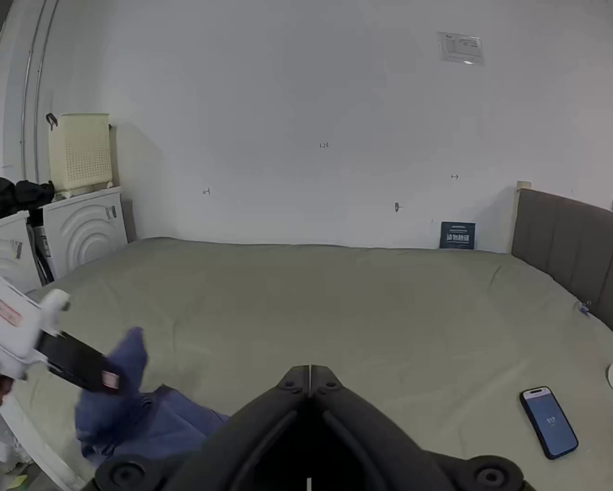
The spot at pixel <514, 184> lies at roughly 100.7 centimetres from the camera.
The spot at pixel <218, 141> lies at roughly 127.4 centimetres from the camera.
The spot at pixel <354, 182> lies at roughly 119.4 centimetres from the camera.
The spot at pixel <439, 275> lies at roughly 83.4 centimetres from the camera.
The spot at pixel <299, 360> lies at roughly 49.0 centimetres from the camera.
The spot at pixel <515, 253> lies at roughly 95.1 centimetres from the camera.
